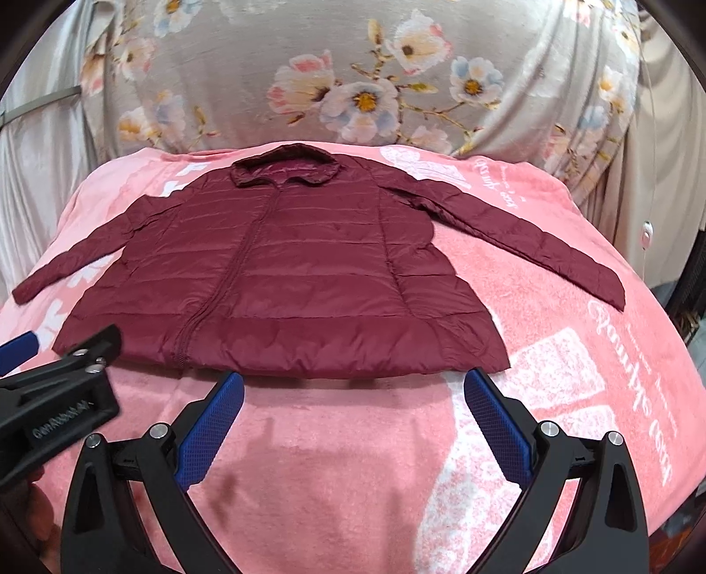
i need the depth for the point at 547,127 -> 556 millimeters
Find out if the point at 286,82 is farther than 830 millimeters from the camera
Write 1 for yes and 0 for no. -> 0
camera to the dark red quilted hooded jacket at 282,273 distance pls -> 278 millimeters
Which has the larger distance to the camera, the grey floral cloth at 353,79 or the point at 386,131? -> the point at 386,131
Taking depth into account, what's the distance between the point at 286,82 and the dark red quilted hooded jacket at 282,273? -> 583 millimeters
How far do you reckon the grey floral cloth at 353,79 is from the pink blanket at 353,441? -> 753 millimeters
